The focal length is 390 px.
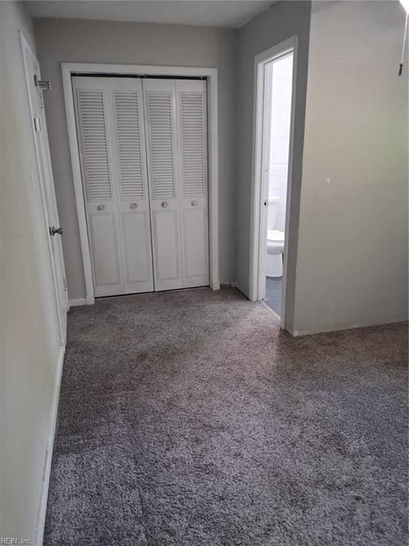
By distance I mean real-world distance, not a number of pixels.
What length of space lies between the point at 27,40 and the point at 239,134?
1.83m

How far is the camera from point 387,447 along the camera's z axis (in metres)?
1.91

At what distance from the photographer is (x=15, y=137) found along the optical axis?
176cm

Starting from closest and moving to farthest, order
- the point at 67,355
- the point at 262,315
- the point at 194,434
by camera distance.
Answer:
the point at 194,434
the point at 67,355
the point at 262,315

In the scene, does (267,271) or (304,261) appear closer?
(304,261)

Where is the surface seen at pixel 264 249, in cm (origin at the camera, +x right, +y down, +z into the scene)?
(55, -21, 358)

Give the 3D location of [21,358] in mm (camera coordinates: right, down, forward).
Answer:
(-681, 320, 1468)

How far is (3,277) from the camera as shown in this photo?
4.20 ft

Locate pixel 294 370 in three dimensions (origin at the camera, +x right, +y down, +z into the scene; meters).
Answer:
(0.58, 0.64, 2.56)

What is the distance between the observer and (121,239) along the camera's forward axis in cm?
369

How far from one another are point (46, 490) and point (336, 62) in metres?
2.82

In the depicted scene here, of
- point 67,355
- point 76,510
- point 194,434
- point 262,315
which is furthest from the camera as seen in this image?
point 262,315

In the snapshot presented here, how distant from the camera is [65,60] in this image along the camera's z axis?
10.3ft

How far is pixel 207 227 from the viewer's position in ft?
12.8

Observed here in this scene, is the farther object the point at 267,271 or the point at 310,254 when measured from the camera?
the point at 267,271

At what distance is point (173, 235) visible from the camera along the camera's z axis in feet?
12.6

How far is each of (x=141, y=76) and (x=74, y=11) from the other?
0.69 m

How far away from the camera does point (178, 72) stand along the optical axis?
3.37 meters

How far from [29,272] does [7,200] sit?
0.42 meters

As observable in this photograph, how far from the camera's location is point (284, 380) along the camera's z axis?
2.45 metres

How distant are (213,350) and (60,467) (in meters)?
1.29

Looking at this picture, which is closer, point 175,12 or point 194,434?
point 194,434

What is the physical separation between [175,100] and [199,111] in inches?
9.4
